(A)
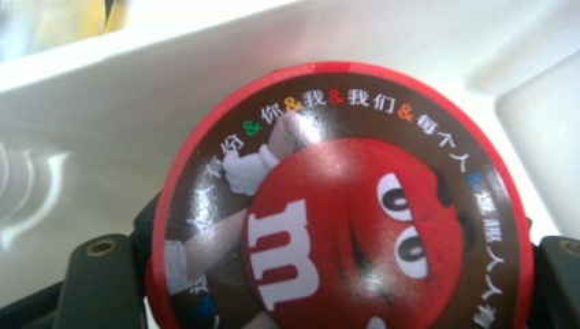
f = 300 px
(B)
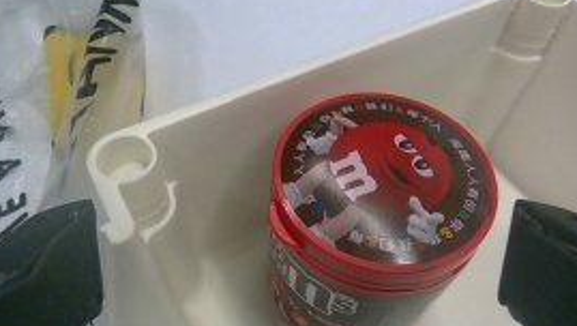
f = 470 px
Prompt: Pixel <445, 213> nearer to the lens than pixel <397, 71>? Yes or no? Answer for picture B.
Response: yes

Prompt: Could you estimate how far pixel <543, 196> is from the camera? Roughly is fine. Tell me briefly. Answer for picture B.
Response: Measured from the camera, pixel <543, 196> is 223mm away.

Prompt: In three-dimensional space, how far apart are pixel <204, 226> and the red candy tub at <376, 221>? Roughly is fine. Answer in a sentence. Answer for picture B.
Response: The distance of pixel <204, 226> from the red candy tub at <376, 221> is about 77mm.

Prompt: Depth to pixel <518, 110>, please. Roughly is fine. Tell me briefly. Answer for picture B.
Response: Pixel <518, 110> has a depth from the camera of 222mm.

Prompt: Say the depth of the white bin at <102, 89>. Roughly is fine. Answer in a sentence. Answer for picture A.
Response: The z-distance from the camera to the white bin at <102, 89> is 54mm.

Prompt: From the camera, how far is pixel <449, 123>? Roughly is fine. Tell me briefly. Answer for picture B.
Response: Pixel <449, 123> is at a depth of 149mm.

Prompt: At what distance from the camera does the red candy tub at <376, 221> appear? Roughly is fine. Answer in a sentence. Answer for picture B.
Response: The red candy tub at <376, 221> is at a depth of 124mm.

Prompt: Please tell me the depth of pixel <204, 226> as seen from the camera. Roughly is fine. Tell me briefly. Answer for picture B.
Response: Pixel <204, 226> is at a depth of 177mm.

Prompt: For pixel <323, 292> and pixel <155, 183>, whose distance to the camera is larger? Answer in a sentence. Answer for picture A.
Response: As for pixel <323, 292> and pixel <155, 183>, the farther away is pixel <155, 183>.

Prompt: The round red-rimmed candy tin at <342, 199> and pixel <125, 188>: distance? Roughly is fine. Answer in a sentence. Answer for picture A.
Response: The direct distance between the round red-rimmed candy tin at <342, 199> and pixel <125, 188> works out to 77mm.

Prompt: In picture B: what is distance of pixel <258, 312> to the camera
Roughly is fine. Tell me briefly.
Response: The camera depth at pixel <258, 312> is 181mm.

